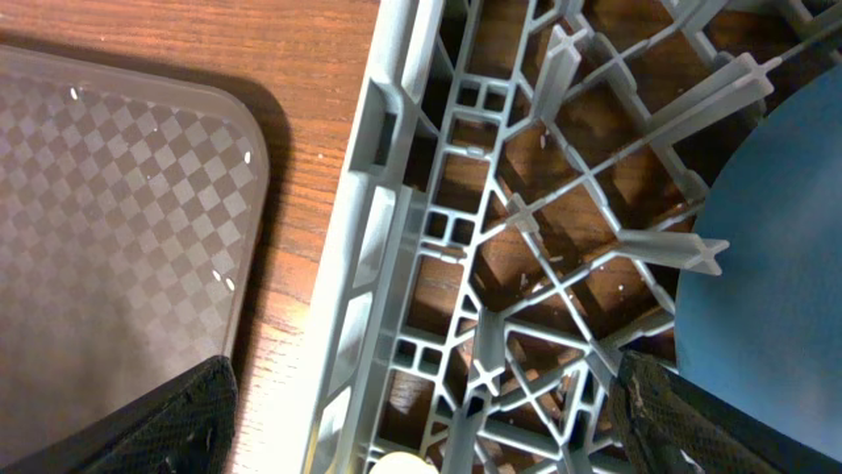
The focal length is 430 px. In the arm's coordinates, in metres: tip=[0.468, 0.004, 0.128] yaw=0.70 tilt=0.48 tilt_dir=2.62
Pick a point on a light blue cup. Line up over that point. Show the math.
Light blue cup: pixel (758, 316)
Going straight down, the gripper lands at: (460, 311)
Gap right in the image ≈ 0.095 m
Gap up in the image ≈ 0.012 m
Image right, in the arm's axes = (cos(yaw), sin(yaw)) = (cos(0.70), sin(0.70)) = (0.765, 0.644)
Image up, in the arm's axes = (-sin(yaw), cos(yaw)) = (-0.644, 0.765)
Move = gap right * image right + gap up * image up = 0.095 * (0.765, 0.644) + 0.012 * (-0.644, 0.765) = (0.065, 0.070) m
Goal = tip + move = (0.468, 0.004) + (0.065, 0.070) = (0.533, 0.074) m
Distance to move = sqrt(0.065^2 + 0.070^2) = 0.096 m
Lined up before the move (within 0.02 m)? 0.096 >= 0.02, so no
